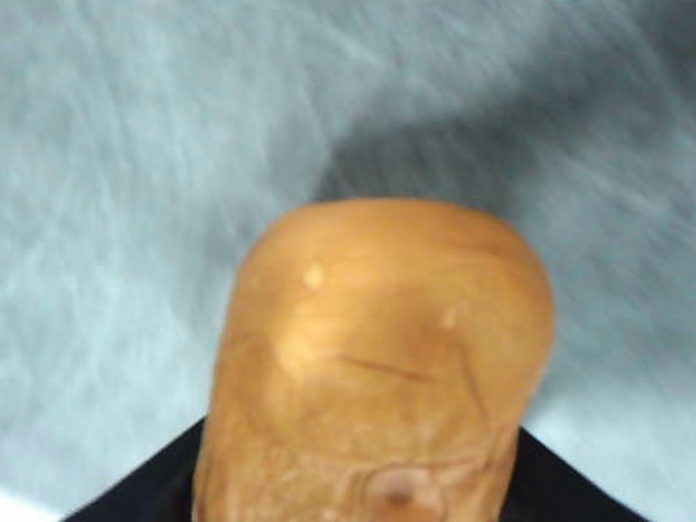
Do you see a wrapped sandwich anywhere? no
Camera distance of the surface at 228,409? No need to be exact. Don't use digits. eight centimetres
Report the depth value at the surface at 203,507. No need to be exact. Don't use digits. eight centimetres
